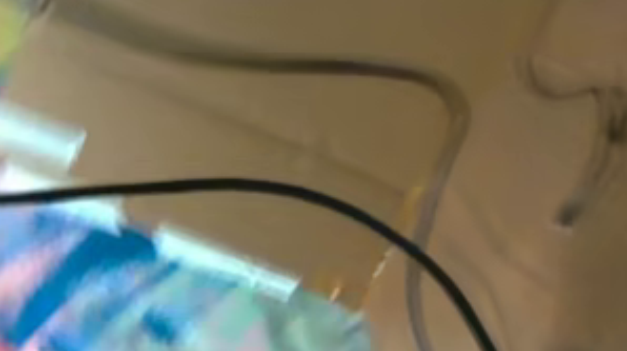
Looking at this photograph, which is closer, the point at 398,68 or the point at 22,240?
the point at 398,68

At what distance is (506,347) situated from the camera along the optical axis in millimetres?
631

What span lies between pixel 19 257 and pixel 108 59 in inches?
13.04

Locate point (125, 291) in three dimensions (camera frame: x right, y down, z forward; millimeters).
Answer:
(-285, 176, 1073)

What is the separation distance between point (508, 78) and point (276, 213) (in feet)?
1.30

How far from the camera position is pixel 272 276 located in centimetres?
107.3

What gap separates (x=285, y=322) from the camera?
110.0cm

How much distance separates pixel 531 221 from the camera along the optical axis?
0.68m

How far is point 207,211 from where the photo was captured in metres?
1.03

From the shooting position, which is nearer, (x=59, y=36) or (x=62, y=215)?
(x=59, y=36)

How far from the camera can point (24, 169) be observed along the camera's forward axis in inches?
39.55

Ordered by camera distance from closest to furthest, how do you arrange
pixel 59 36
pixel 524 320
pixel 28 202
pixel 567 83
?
pixel 524 320 → pixel 567 83 → pixel 59 36 → pixel 28 202

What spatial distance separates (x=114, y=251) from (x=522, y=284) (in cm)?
64.1

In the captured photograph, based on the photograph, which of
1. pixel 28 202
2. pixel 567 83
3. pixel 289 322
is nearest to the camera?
pixel 567 83

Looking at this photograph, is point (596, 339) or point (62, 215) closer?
point (596, 339)

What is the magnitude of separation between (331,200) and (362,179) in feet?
0.19

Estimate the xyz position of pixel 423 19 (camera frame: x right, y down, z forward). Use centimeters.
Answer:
(15.8, -22.1, 95.4)

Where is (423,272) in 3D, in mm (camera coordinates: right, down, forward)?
(147, 126, 890)

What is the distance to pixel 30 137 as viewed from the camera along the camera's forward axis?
990 mm

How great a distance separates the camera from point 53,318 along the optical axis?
3.552 ft

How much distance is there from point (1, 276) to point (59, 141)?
23.3cm

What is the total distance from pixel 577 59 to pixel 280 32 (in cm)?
41.3

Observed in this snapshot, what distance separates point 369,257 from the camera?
1068mm
